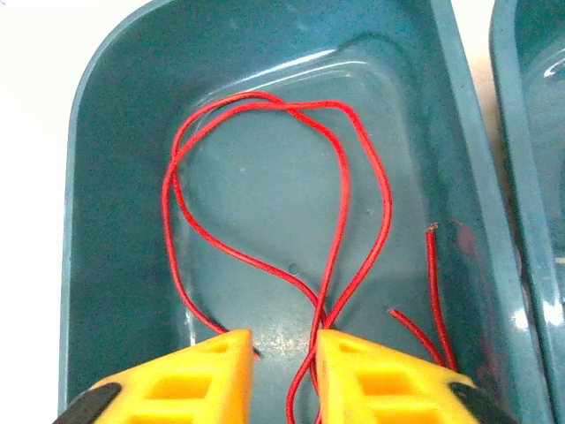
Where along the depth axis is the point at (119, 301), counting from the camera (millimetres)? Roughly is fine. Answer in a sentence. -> I'd estimate 164 millimeters.
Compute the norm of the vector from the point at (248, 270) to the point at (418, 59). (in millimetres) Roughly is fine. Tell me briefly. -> Somewhere around 126 millimeters.
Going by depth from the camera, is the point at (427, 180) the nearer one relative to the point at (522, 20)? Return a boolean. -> false
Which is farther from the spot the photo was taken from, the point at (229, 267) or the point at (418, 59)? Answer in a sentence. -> That would be the point at (229, 267).
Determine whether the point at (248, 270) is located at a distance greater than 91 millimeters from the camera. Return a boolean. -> true
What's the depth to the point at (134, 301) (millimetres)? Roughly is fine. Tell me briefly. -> Approximately 172 millimeters.
